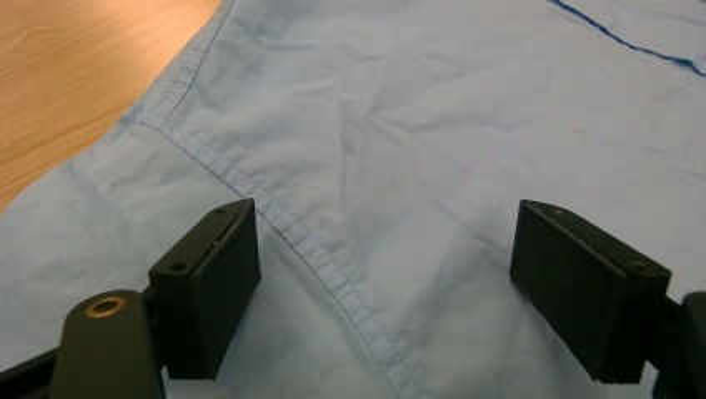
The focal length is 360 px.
point (237, 165) depth ... 0.117 m
d_depth(point (84, 140), point (505, 336)) ... 0.037 m
point (357, 192) depth (from camera) ... 0.113 m
